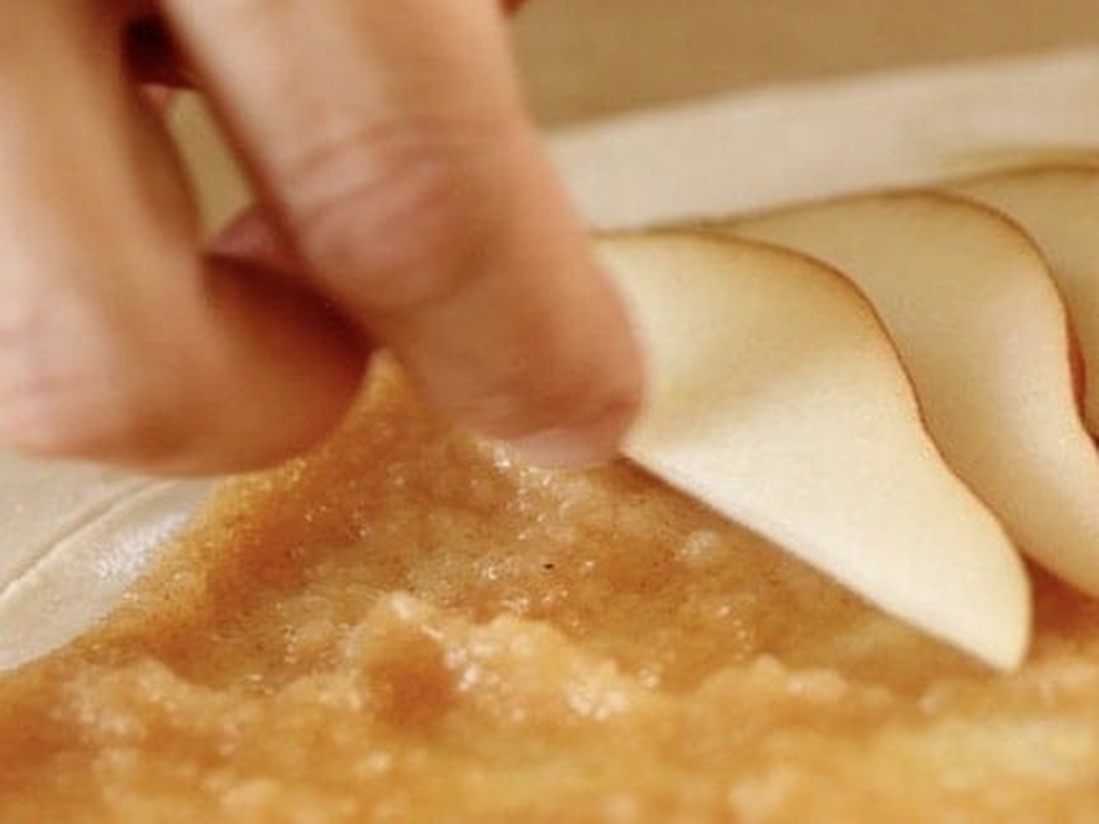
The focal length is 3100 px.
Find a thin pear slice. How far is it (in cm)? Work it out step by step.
Location: (810, 431)
Opposite edges: (622, 237), (1018, 659)
Size in the image = √((1018 − 622)² + (659 − 237)²) = 579 px
Real size ≈ 4.9 cm
Distance = focal length × real size / size in the image = 3100 × 4.9 / 579 = 26.2 cm
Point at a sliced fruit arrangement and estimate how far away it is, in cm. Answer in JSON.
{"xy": [990, 334], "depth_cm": 27.2}
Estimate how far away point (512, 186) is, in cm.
21.7
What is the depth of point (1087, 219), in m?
0.288
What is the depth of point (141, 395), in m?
0.216
